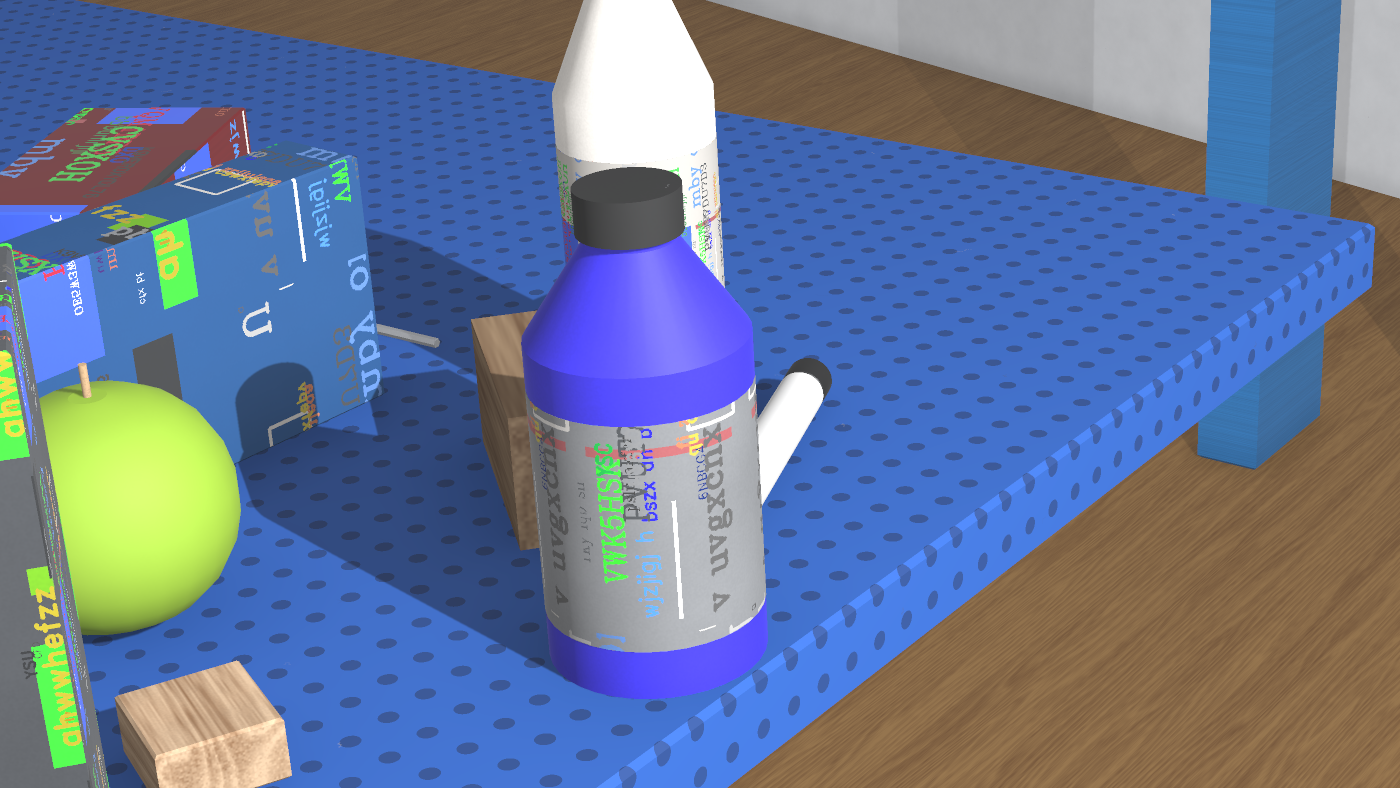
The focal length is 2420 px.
In the comparison between the point at (x=1006, y=700) and the bottle at (x=645, y=452), the closer to the camera is the bottle at (x=645, y=452).
As far as I can tell, the point at (x=843, y=478) is 0.80 m from the camera.
Taking the point at (x=546, y=582) as the reference, the point at (x=35, y=122) is farther away by 0.54 m.
The camera sees the block at (x=204, y=732) at a depth of 0.64 m.
In camera coordinates, the point at (x=112, y=639) has a depth of 0.72 m.
The point at (x=643, y=280) is at a depth of 0.64 m.
